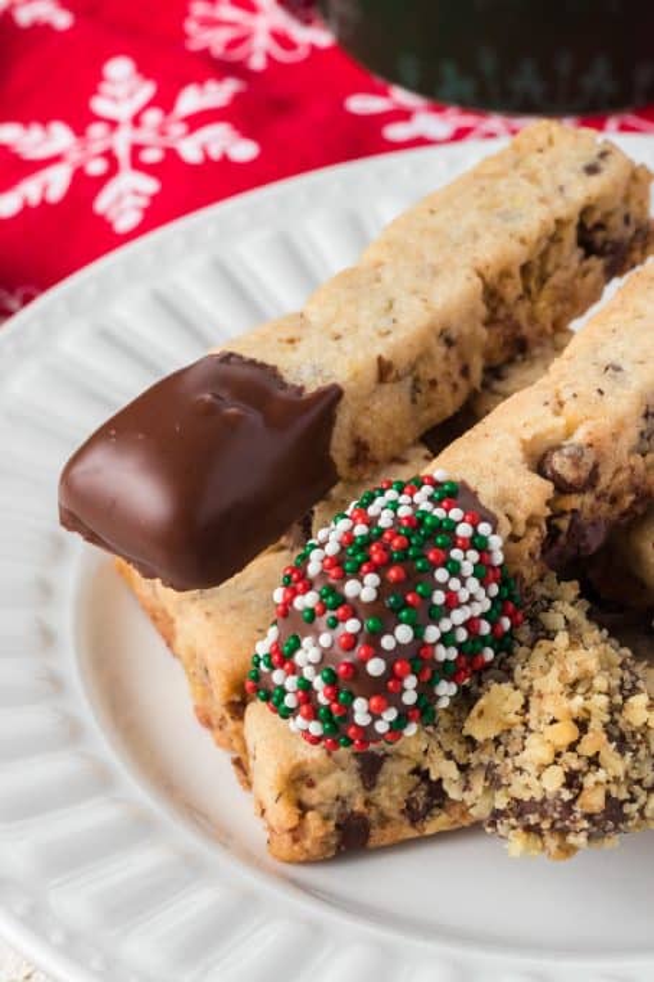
Relative to the camera, the biscotti at (358, 361) sits at a depth of 28.5 cm.
Seen from the camera, of the spot at (631, 418) and the spot at (165, 80) the further one is the spot at (165, 80).
In the comparison between the spot at (42, 653) and the spot at (29, 52), the closer to the camera is the spot at (42, 653).
The distance from the camera to the chocolate chip biscotti at (247, 595) is 28.8 cm.
The direct distance between the biscotti at (358, 361) and the chocolate chip biscotti at (247, 595) works out to 3.4 cm.
